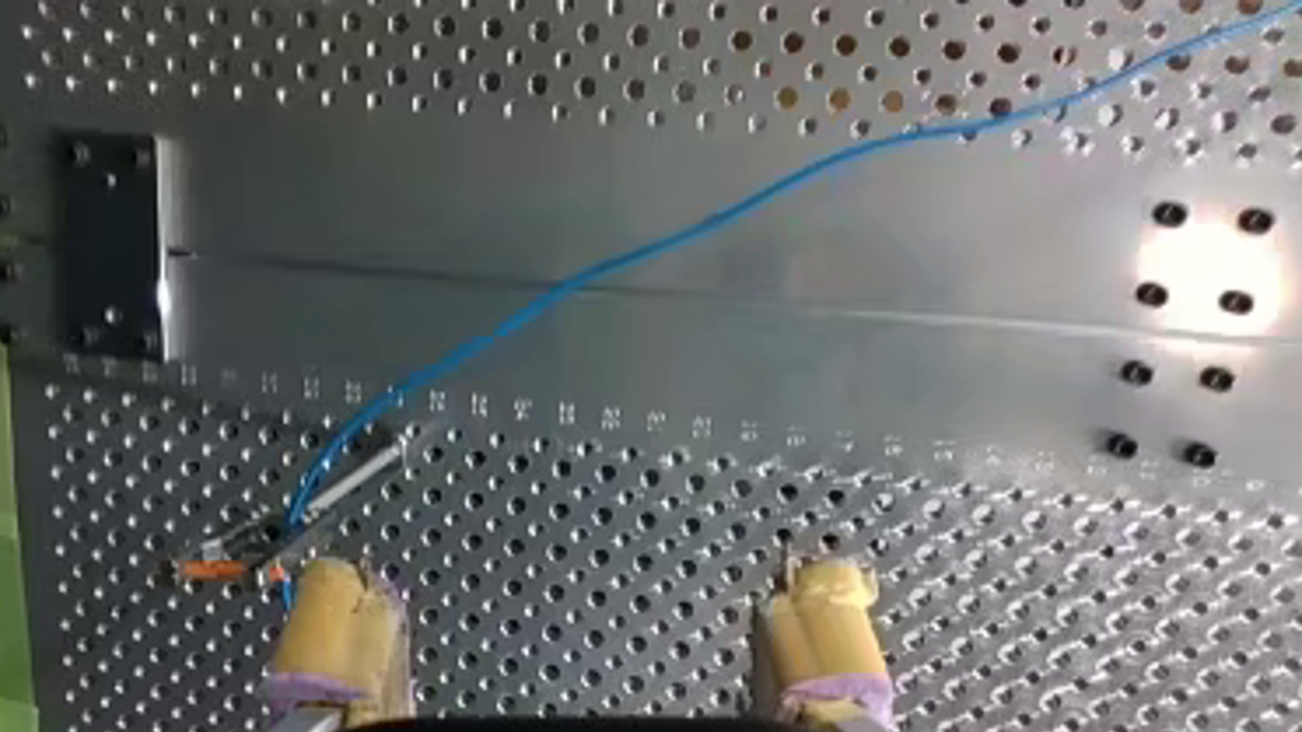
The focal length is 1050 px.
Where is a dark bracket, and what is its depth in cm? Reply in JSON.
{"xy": [106, 243], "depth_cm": 48.0}
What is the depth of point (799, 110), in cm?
41.7
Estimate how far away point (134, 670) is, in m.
0.539
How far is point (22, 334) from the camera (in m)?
0.503
